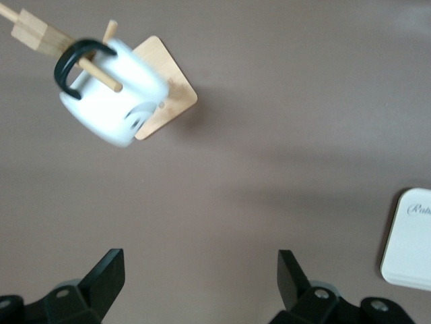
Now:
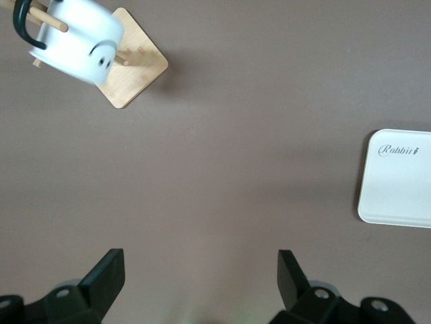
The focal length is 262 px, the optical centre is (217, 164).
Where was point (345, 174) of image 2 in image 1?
[370, 229]
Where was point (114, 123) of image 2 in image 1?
[133, 154]
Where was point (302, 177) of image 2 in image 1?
[326, 229]
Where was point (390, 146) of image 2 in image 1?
[420, 206]
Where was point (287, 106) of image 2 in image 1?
[318, 154]
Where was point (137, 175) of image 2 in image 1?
[152, 210]
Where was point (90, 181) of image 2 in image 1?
[100, 212]
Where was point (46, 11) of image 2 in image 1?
[92, 59]
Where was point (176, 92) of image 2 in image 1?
[202, 128]
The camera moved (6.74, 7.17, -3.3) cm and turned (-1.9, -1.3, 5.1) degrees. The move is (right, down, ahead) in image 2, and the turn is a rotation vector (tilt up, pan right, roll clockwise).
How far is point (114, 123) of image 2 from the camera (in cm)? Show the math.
Match in image 1: (133, 154)
Lens distortion: small
Without the rotation = (133, 154) rotated by (1.9, 1.3, -5.1) degrees = (138, 153)
Shift in y = 153 − 123 = 30 px
Pixels from centre = 153 − 164 = -11 px
Depth = (focal length × move down − pixels from centre × move ahead) / shift = (262 × 7.17 − (-11) × (-3.3)) / 30 = (1878.54 − 36.3) / 30 = 1842.24 / 30 = 61.4 cm
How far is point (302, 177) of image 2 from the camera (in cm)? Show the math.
Match in image 1: (326, 229)
Lens distortion: small
Without the rotation = (326, 229) rotated by (1.9, 1.3, -5.1) degrees = (337, 210)
Shift in x = 337 − 302 = 35 px
Pixels from centre = 337 − 217 = 120 px
Depth = (focal length × move right − pixels from centre × move ahead) / shift = (262 × 6.74 − 120 × (-3.3)) / 35 = (1765.88 − (-396)) / 35 = 2161.88 / 35 = 61.8 cm
